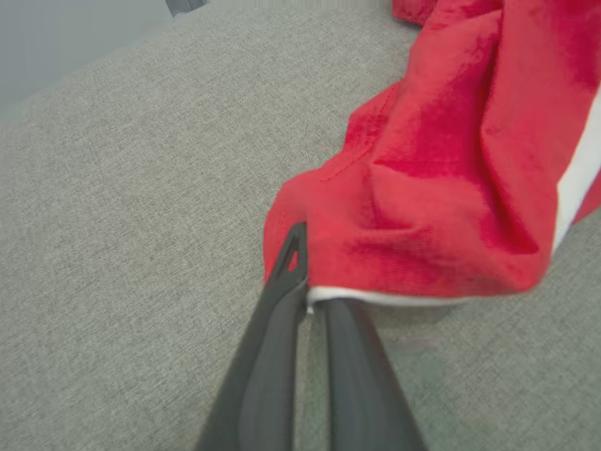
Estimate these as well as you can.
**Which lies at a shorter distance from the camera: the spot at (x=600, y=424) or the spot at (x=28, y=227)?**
The spot at (x=600, y=424).

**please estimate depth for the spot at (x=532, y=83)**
133 mm.

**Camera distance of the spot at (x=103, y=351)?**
137 mm.

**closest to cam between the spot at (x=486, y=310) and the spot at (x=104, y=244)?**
The spot at (x=486, y=310).

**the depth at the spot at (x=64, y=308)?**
147 mm.

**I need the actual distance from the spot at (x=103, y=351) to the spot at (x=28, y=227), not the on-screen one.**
95 mm.

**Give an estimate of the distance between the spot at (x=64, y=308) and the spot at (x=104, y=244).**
35 mm.

